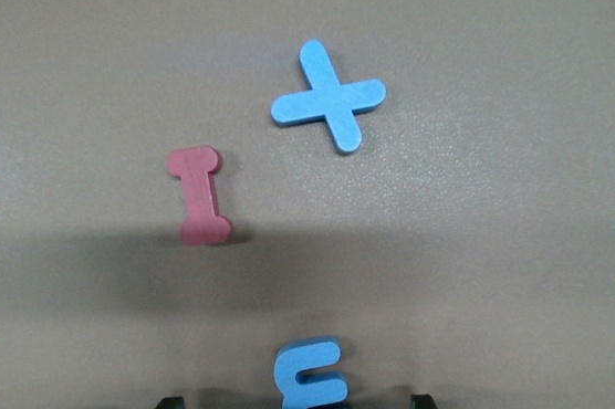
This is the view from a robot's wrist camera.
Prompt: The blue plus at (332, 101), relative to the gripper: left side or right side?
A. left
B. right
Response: B

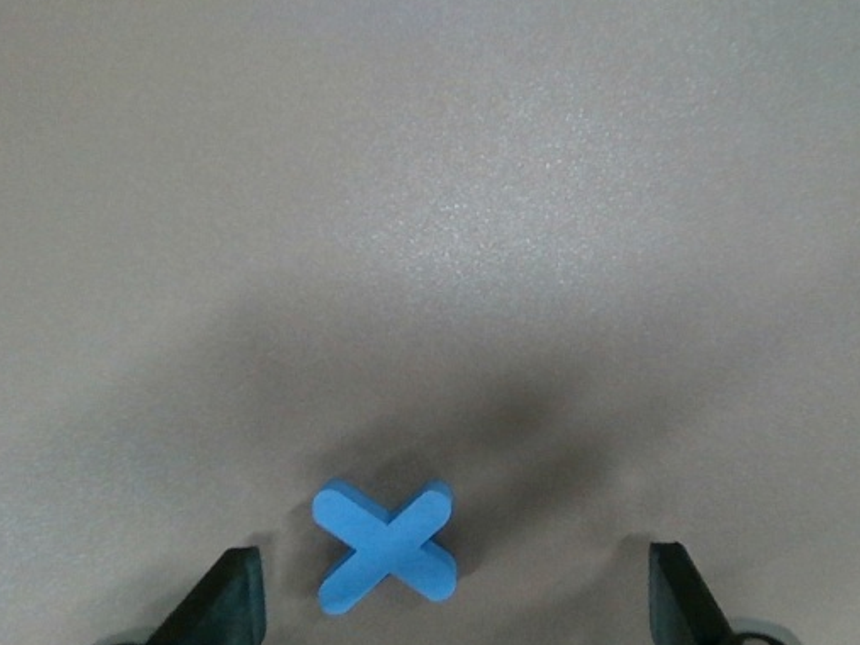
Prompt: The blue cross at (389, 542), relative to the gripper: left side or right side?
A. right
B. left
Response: B

